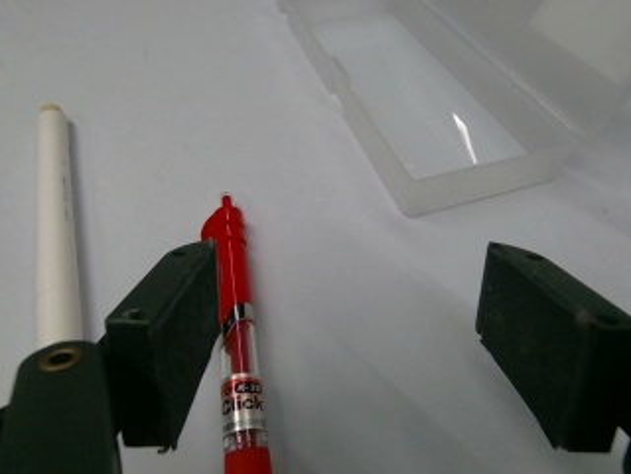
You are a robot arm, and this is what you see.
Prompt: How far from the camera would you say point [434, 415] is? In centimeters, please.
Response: 11.8 centimeters

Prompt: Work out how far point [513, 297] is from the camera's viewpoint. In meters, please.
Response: 0.085 meters

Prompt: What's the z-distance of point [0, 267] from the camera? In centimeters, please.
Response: 15.7 centimeters

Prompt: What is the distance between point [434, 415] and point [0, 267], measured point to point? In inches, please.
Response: 6.3 inches

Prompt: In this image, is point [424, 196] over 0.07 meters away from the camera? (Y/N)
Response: Y

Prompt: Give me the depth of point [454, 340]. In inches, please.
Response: 5.2 inches

